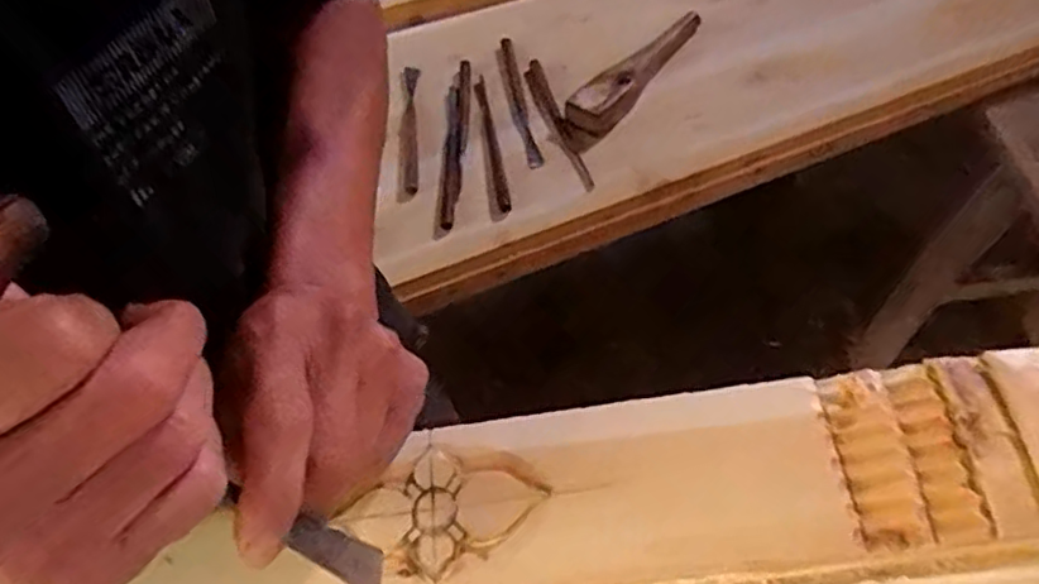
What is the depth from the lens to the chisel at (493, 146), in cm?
106.3
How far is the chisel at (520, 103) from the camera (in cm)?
110.2
